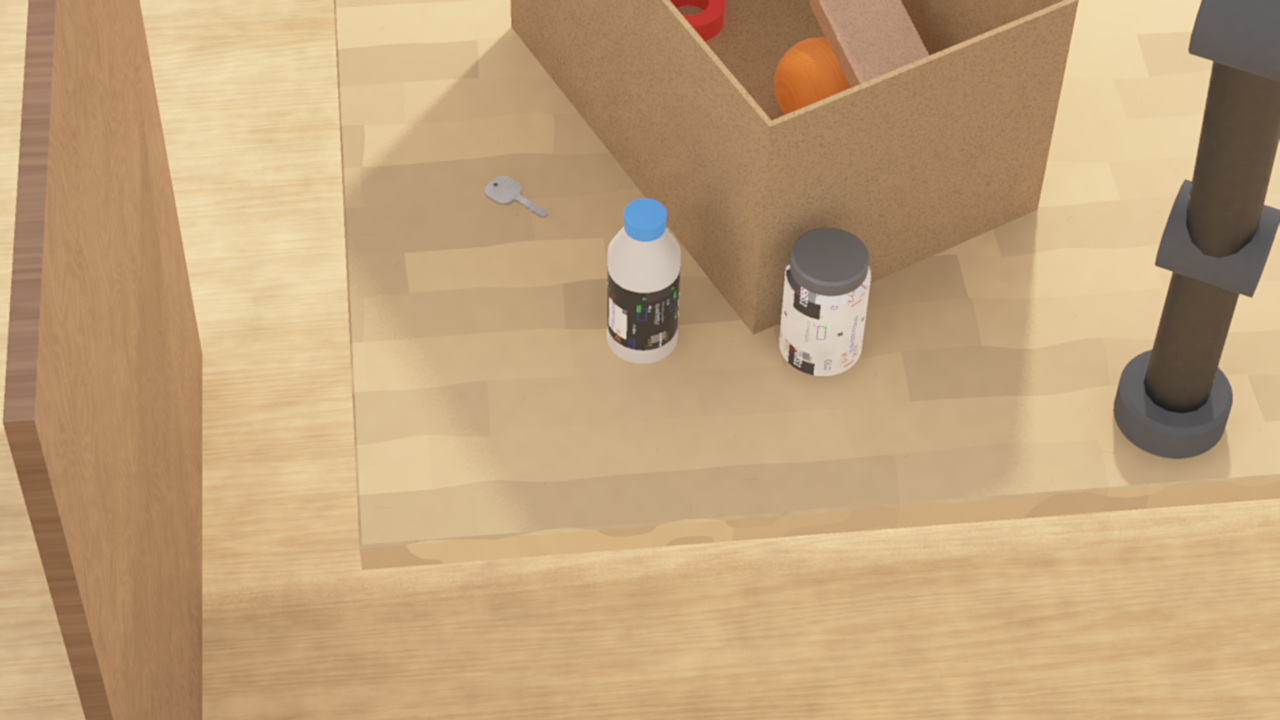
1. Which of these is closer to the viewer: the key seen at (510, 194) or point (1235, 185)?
point (1235, 185)
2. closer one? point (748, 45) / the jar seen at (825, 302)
the jar seen at (825, 302)
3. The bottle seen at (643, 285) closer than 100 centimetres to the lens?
no
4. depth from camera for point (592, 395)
191 centimetres
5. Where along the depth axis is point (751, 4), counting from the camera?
217 centimetres
